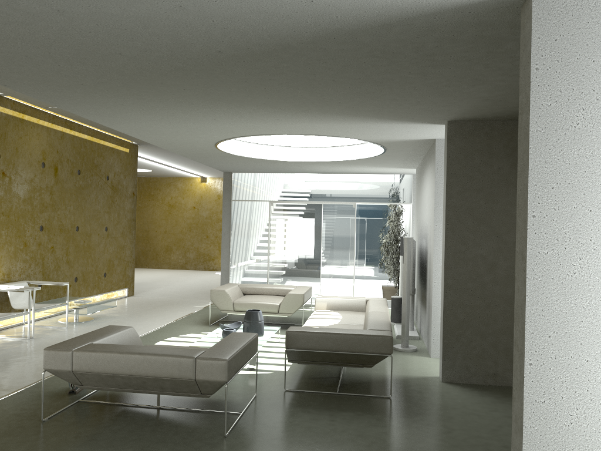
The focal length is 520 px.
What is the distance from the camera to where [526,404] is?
2462 mm

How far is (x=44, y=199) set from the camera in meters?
8.27

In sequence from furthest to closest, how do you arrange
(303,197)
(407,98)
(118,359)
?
(303,197) → (407,98) → (118,359)

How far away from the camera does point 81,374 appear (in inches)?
157

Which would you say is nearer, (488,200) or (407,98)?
(407,98)

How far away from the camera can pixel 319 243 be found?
10581 millimetres

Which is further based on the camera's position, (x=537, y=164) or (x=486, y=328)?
(x=486, y=328)

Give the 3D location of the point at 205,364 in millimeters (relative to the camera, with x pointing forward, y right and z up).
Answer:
(3827, -701, -1025)

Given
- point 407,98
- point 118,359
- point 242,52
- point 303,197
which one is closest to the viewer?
point 242,52

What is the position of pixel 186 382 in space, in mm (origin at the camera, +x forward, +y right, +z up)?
(3881, -847, -1171)

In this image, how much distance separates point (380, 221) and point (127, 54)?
13.5 metres

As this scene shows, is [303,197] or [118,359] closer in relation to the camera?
[118,359]

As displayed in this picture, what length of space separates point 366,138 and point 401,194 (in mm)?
4039

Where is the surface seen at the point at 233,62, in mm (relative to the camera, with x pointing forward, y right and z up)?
(3667, -469, 1148)

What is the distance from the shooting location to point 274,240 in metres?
10.7

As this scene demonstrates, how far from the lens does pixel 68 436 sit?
3768 mm

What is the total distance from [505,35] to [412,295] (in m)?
5.29

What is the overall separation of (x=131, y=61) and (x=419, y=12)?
2068 millimetres

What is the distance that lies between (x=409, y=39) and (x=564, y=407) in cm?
218

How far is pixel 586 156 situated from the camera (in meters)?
2.44

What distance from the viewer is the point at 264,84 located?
4.20m

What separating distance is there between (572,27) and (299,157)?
6.48 meters

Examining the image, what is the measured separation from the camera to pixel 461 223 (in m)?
5.37
